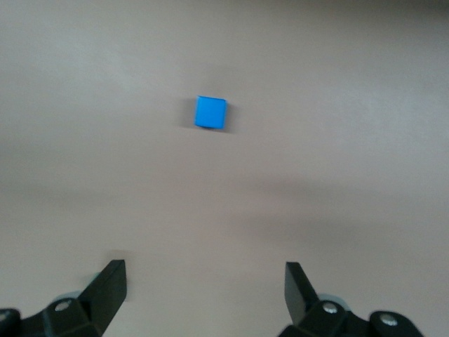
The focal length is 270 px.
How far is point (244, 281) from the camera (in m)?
0.58
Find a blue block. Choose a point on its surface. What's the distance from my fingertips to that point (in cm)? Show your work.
Where the fingertips would meet: at (208, 268), depth ≈ 16.4 cm
Blue block: at (211, 109), depth ≈ 45.8 cm
Ahead = object depth − fingertip depth = 45.8 − 16.4 = 29.4 cm
Right of the fingertips ≈ -1.4 cm
Down from the fingertips ≈ -16.1 cm
Straight-line distance = √(ahead² + right² + down²) = √(29.4² + (-1.4)² + (-16.1)²) = 33.5 cm
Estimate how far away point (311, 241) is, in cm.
57.1
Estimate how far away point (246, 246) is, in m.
0.56
